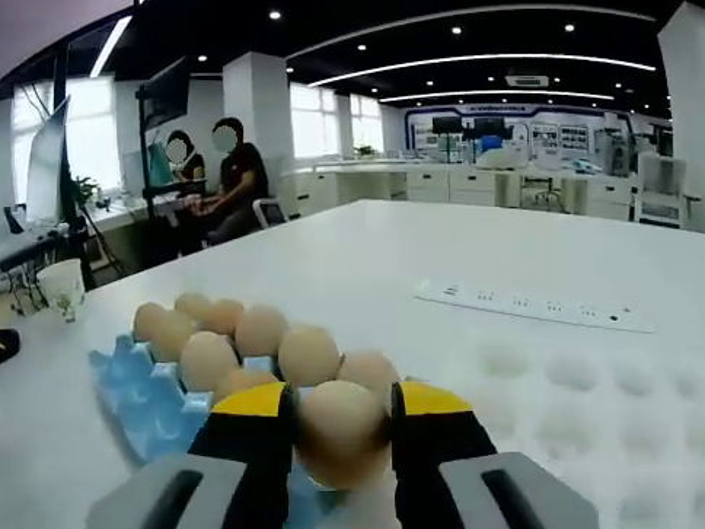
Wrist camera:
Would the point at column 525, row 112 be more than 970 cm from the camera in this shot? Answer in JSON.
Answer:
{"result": false}
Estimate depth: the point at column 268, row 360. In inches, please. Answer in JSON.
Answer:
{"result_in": 7.5}
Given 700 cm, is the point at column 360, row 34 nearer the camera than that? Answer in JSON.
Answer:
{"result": true}
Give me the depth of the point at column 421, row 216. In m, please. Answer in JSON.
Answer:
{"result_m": 0.761}
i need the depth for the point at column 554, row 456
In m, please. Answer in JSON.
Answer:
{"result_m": 0.104}
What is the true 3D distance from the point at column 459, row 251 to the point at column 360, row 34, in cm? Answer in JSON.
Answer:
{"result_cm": 424.0}
